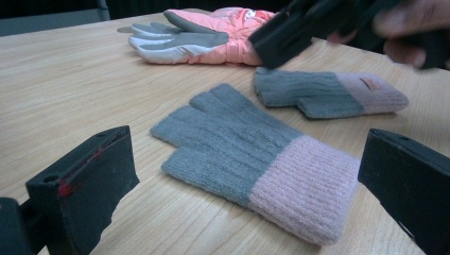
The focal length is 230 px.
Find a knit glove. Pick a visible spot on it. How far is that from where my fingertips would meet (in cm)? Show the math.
Where the fingertips would meet: pixel (244, 143), depth ≈ 11.4 cm
Knit glove: pixel (242, 156), depth ≈ 16.9 cm
Ahead = object depth - fingertip depth = 16.9 - 11.4 = 5.5 cm
Right of the fingertips ≈ 0.3 cm
Down from the fingertips ≈ 1.4 cm
Distance = sqrt(ahead^2 + right^2 + down^2) = sqrt(5.5^2 + 0.3^2 + 1.4^2) = 5.7 cm
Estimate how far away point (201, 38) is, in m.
0.316
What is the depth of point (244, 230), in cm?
13.5
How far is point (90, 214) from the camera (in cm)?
6.7
